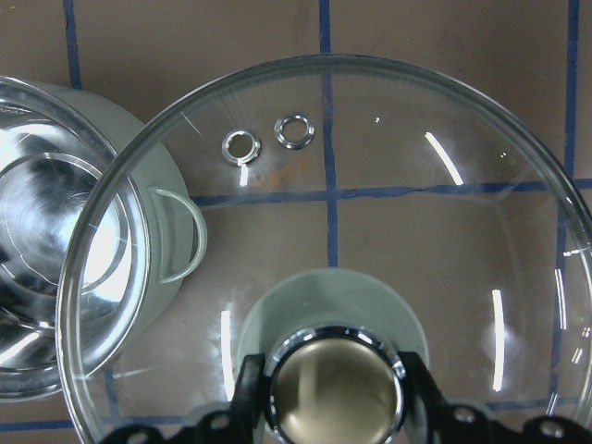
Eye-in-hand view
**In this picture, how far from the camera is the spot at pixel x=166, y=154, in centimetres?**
It's 34.1 centimetres away.

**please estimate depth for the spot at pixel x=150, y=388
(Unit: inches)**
About 18.0 inches.

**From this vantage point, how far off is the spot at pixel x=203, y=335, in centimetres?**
It's roughly 44.8 centimetres from the lens.

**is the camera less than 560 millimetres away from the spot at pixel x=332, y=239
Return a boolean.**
true

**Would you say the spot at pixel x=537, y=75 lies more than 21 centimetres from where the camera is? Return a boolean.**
true

